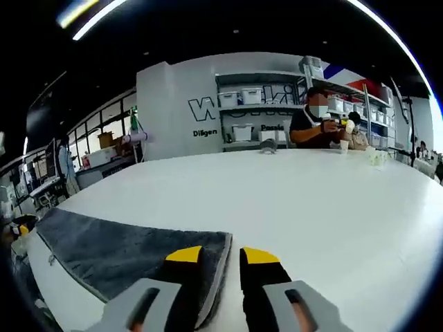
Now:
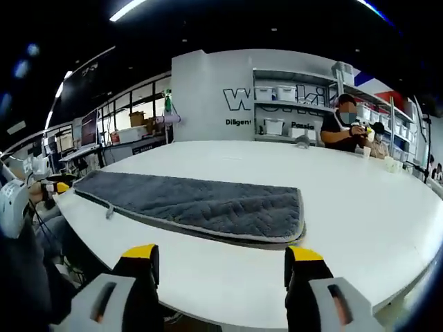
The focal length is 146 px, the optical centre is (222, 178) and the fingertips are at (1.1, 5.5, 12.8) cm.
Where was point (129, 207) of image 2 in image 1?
[61, 255]
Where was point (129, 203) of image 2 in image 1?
[60, 251]
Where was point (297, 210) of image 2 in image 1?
[215, 269]
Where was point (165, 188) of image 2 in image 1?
[89, 234]
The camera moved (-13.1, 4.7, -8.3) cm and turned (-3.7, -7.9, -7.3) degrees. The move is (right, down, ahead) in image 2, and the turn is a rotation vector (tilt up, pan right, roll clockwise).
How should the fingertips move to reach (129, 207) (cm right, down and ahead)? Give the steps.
Match in image 1: (61, 255)
Lens distortion: too large to triangulate
Estimated depth ≈ 25.6 cm
Right of the camera ≈ -19.5 cm
Down from the camera ≈ 6.0 cm
From the fingertips = (right, down, depth) - fingertips = (-19.5, 6.0, 25.6) - (1.1, 5.5, 12.8) = (-20.6, 0.5, 12.8) cm
Between the fingers? no
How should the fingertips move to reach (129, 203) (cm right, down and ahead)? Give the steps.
Match in image 1: (60, 251)
Lens distortion: too large to triangulate
Estimated depth ≈ 26.7 cm
Right of the camera ≈ -20.3 cm
Down from the camera ≈ 5.5 cm
From the fingertips = (right, down, depth) - fingertips = (-20.3, 5.5, 26.7) - (1.1, 5.5, 12.8) = (-21.4, 0.0, 13.9) cm
Between the fingers? no
